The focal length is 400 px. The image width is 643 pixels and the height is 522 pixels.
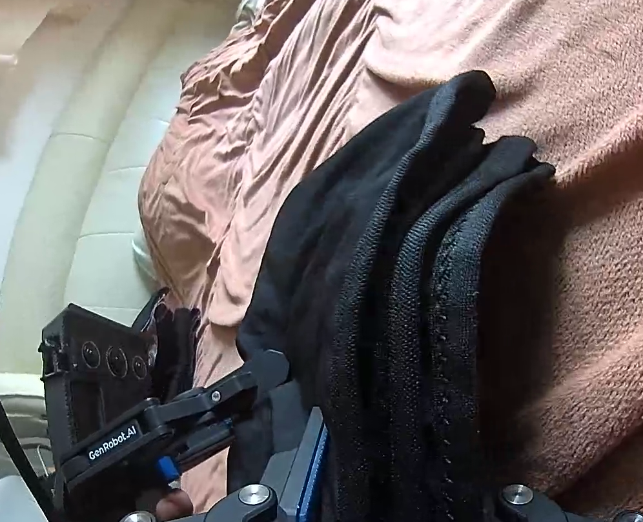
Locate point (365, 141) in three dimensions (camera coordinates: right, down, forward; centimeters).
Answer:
(1.5, -4.5, 14.9)

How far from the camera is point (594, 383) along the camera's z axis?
2.75 inches

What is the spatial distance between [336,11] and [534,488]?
47.7 centimetres

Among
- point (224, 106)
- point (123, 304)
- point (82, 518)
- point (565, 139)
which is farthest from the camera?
point (123, 304)

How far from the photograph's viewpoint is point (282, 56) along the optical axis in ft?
1.80

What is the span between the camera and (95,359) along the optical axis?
0.20m

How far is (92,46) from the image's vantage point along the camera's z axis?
1.25m

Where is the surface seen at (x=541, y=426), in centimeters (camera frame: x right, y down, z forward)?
(5.1, 3.8, 8.0)

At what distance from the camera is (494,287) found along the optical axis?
10.9 cm

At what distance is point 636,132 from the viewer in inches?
2.94

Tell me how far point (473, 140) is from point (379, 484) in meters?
0.10

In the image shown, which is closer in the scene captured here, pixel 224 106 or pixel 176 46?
pixel 224 106

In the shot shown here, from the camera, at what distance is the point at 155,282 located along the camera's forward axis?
1088mm

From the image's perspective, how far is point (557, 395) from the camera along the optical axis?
0.261 feet

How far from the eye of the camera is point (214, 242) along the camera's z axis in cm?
70.6

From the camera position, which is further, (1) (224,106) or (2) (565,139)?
(1) (224,106)

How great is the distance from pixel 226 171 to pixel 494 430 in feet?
2.42

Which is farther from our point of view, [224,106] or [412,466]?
[224,106]

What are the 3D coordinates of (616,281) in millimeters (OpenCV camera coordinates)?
(65, 2, 75)

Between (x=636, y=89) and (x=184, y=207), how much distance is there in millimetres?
819

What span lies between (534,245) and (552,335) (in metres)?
0.03

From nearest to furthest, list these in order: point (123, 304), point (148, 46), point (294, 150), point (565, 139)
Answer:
1. point (565, 139)
2. point (294, 150)
3. point (123, 304)
4. point (148, 46)
